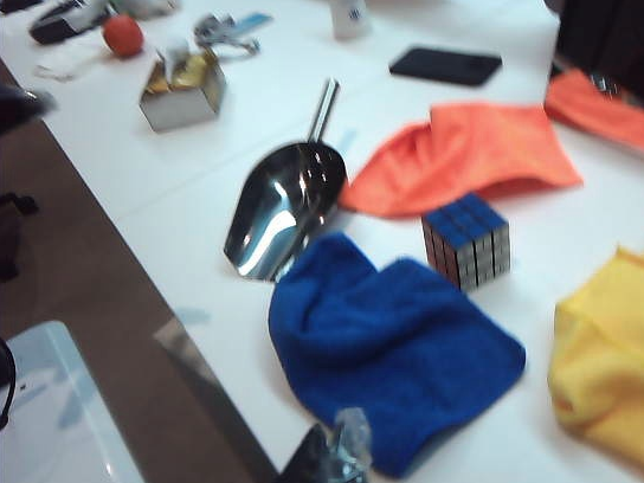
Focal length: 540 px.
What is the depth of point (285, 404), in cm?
44.0
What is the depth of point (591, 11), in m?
0.588
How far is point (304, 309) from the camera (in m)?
0.461
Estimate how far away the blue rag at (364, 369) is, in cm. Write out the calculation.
Real size ≈ 15.2 cm
Opposite edges: (320, 420), (444, 278)
Size in pixels = √((444 − 320)² + (420 − 278)²) = 189 px
Distance from the camera = focal length × real size / size in pixels = 540 × 15.2 / 189 = 43.4 cm
